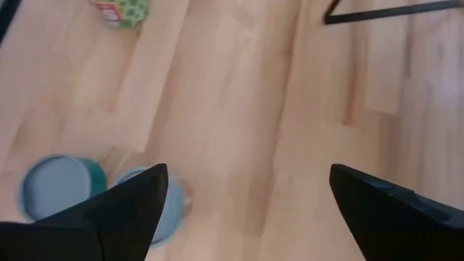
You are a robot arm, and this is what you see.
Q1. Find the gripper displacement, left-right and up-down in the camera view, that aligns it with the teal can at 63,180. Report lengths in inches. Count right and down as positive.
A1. -6.5, 2.5

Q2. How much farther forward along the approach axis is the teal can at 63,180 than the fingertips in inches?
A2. 3.5

